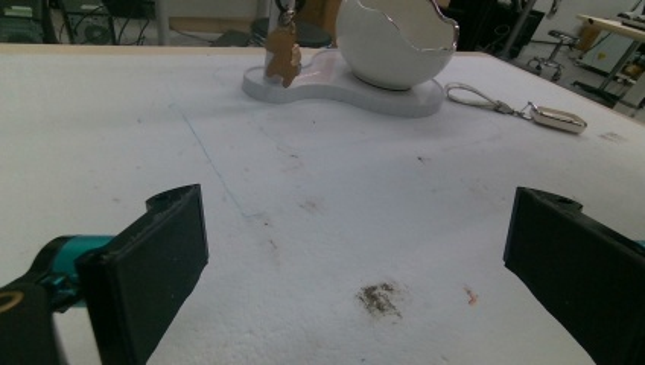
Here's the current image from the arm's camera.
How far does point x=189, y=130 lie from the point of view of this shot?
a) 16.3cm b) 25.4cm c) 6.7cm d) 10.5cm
b)
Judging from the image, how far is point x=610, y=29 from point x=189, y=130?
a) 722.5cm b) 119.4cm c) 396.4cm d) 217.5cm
d)
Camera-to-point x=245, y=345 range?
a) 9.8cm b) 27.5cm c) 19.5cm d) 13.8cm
d)
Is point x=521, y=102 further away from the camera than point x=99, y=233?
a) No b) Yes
b)
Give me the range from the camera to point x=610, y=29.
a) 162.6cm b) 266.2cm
a)
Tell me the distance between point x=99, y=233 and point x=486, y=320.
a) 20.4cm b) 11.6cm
a)
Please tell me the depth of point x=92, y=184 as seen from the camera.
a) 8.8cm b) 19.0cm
b)
